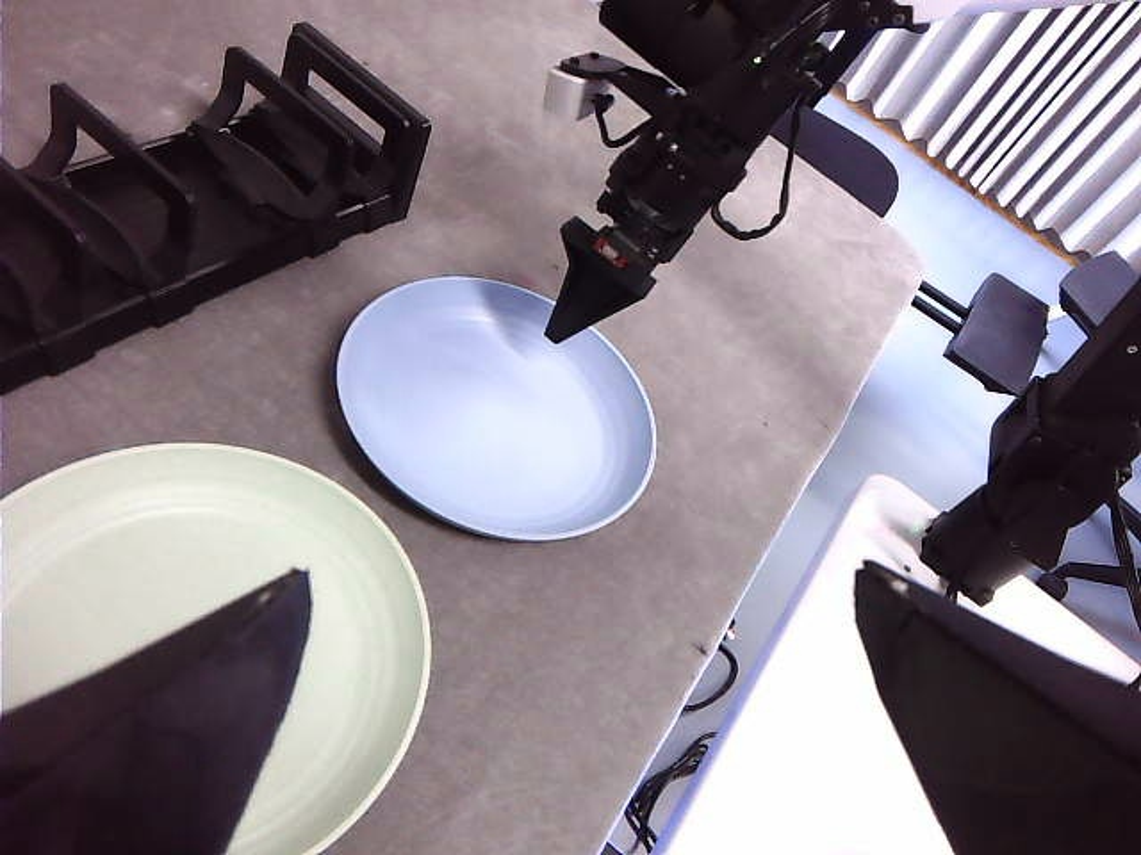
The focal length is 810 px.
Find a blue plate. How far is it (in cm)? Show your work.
Position in the image: (517, 435)
Endpoints: (356, 317), (634, 502)
Size in the image = √((634 − 356)² + (502 − 317)²) = 334 px
Real size ≈ 20.1 cm
Distance from the camera = focal length × real size ÷ size in the image = 810 × 20.1 ÷ 334 = 48.7 cm
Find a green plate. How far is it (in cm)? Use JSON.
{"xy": [132, 542], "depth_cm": 36.6}
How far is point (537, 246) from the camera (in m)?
0.628
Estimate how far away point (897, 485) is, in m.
0.617
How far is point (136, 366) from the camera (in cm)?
43.1
